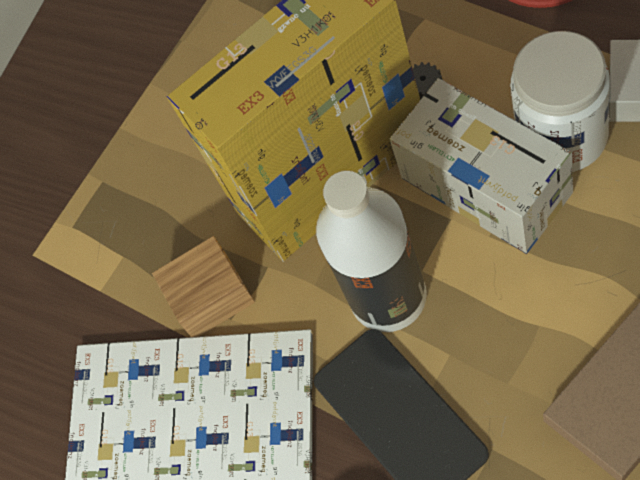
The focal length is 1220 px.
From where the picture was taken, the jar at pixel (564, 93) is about 0.931 metres away.
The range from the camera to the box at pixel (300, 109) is 0.897 metres.
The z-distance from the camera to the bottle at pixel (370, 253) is 0.868 metres.
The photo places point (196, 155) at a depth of 1.104 metres.
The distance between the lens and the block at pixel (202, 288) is 1.000 metres.
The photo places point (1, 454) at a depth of 1.023 metres.
